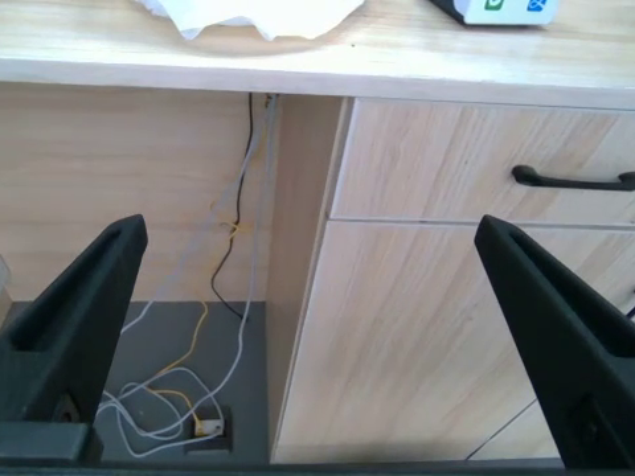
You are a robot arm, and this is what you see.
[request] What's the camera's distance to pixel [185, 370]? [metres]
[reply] 1.135 m.
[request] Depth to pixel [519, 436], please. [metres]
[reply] 0.934 m.
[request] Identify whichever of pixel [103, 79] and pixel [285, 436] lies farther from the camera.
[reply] Pixel [285, 436].
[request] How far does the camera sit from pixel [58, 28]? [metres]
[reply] 0.327 m.
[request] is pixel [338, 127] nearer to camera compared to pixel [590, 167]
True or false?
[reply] True.
